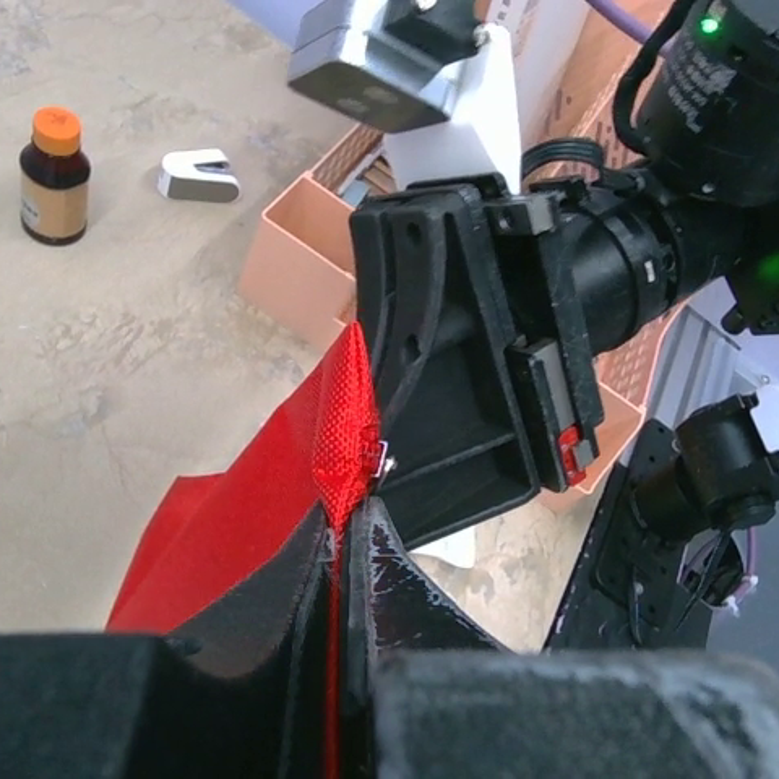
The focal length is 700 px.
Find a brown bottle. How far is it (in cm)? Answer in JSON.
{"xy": [55, 166], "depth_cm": 46.5}
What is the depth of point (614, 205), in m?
0.23
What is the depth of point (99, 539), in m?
0.43
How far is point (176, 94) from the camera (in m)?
0.65
